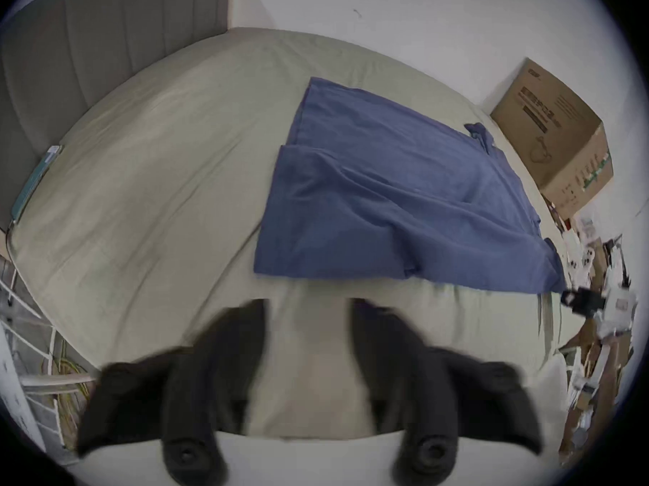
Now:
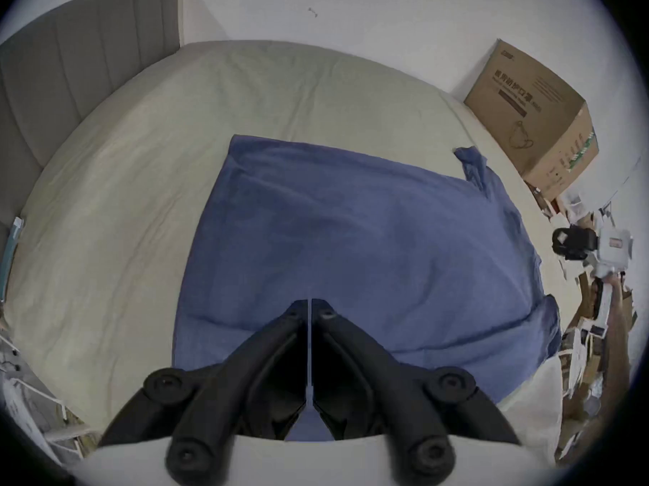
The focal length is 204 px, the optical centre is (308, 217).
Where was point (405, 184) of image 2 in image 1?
[441, 160]
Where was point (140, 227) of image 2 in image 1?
[209, 148]
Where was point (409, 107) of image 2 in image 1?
[442, 108]
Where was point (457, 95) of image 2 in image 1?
[484, 108]
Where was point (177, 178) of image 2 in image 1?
[248, 118]
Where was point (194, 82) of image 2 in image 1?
[253, 56]
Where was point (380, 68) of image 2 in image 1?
[416, 73]
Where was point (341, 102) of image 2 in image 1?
[385, 92]
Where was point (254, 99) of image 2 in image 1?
[312, 76]
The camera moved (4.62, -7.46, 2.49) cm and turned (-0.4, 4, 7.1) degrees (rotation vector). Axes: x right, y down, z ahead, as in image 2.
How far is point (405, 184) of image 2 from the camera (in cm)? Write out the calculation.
Match in image 1: (441, 160)
Lens distortion: too large to triangulate
Depth ≈ 27.6 cm
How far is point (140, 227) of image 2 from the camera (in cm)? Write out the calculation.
Match in image 1: (209, 148)
Lens distortion: too large to triangulate
Depth ≈ 16.9 cm
